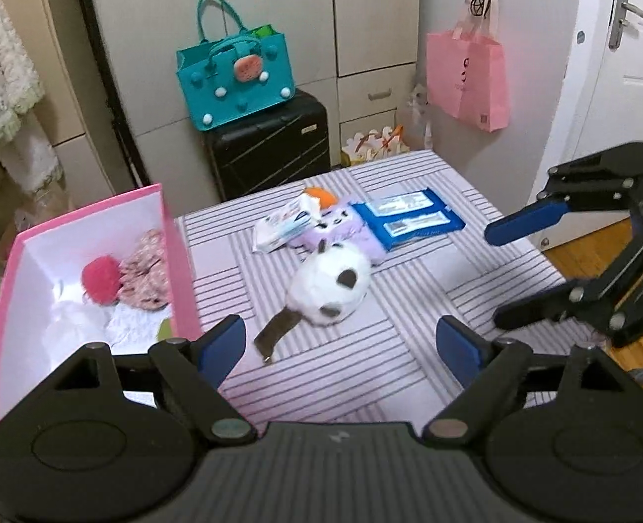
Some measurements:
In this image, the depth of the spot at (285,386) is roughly 33.5 centimeters.
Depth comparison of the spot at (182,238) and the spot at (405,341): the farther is the spot at (182,238).
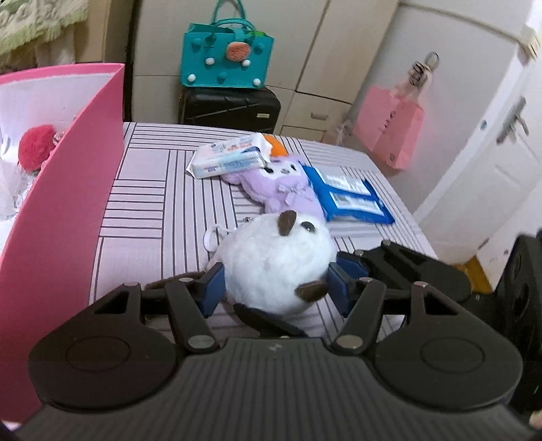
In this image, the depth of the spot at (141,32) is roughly 65.1 centimeters.
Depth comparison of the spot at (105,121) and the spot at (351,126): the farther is the spot at (351,126).
